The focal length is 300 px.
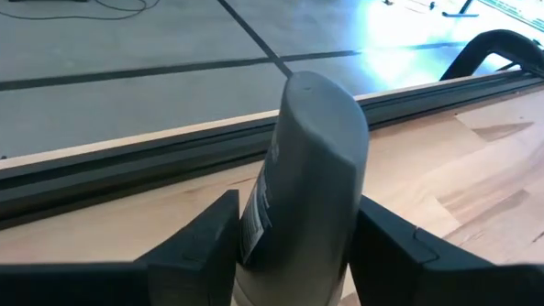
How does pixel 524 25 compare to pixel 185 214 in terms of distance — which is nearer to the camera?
pixel 185 214

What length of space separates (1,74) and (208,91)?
3.478ft

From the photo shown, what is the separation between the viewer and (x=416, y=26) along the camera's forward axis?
10.990 ft

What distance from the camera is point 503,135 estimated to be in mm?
297

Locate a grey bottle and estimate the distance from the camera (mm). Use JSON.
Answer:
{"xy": [313, 149], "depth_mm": 72}

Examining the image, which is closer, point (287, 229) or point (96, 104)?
point (287, 229)

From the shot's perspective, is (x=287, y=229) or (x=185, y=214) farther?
(x=185, y=214)

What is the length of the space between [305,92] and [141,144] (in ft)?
0.381

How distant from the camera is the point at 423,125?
275 mm

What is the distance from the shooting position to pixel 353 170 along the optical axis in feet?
0.242

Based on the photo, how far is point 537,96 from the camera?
385mm

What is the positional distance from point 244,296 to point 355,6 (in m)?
3.837

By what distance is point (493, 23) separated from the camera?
12.599 feet

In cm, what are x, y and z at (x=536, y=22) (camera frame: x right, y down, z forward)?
(317.0, -157.0, 358.5)

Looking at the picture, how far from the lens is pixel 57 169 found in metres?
0.143

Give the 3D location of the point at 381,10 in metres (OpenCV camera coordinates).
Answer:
(1.287, -1.684, 3.499)

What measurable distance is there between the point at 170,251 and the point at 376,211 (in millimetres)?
58

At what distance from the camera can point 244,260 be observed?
3.62 inches
